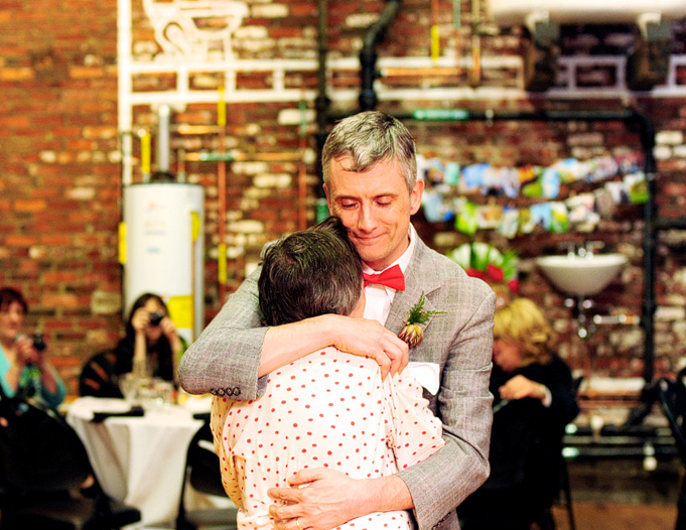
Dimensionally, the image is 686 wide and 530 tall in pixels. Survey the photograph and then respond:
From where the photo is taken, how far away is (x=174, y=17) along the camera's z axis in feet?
18.9

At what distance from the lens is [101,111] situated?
5.80 m

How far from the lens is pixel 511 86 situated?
5.61m

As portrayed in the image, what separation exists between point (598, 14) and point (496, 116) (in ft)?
2.58

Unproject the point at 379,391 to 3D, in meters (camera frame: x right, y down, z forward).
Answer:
(0.06, 0.19, 1.47)

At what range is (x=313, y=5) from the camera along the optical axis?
18.7 ft

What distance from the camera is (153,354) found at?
180 inches

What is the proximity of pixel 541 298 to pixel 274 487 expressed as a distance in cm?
433

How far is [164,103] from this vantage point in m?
5.76

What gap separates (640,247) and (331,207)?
14.1 ft

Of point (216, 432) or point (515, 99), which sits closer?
point (216, 432)

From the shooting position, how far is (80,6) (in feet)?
19.0

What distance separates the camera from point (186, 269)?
5.29 meters

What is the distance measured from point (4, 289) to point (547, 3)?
124 inches

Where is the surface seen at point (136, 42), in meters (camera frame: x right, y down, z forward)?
(-1.25, -1.34, 5.77)

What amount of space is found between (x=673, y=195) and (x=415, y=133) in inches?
60.8

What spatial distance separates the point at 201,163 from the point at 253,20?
905mm

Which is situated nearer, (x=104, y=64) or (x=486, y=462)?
(x=486, y=462)

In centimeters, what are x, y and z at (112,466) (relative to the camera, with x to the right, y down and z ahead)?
(-92, 80, 379)

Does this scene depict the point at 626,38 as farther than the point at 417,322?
Yes

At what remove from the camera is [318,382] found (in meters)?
1.45
